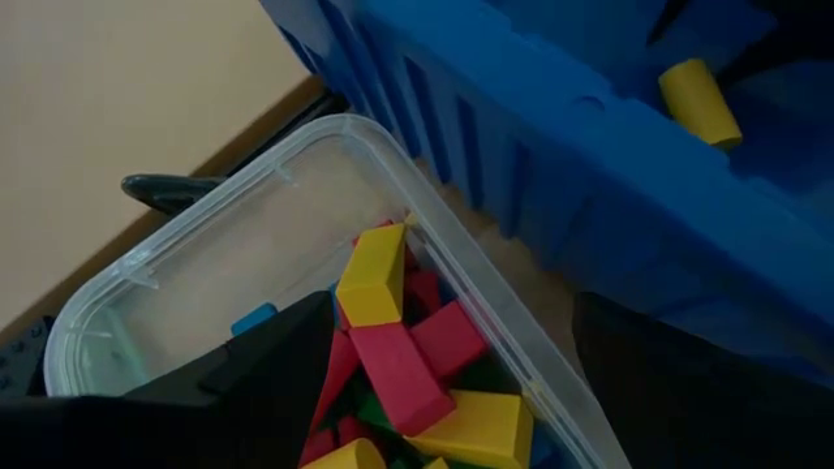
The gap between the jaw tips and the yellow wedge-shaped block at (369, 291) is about 11.0 cm.
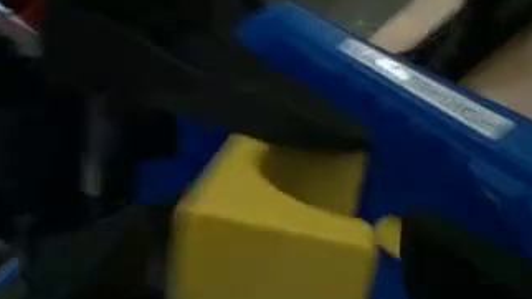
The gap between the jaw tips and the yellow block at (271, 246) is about 0.9 cm.
